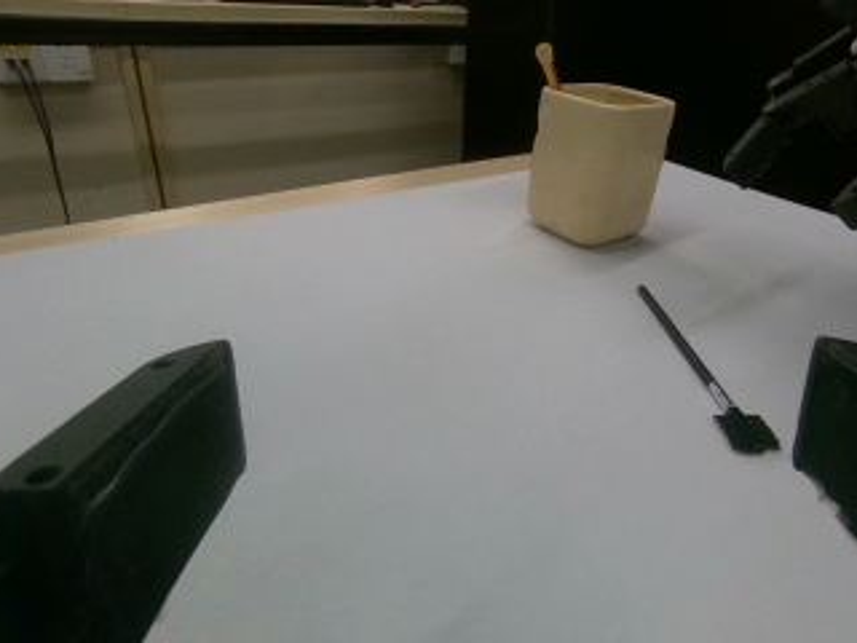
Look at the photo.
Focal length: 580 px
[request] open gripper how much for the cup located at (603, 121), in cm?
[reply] 9.8 cm
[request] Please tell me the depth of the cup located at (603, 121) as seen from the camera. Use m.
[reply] 0.408 m
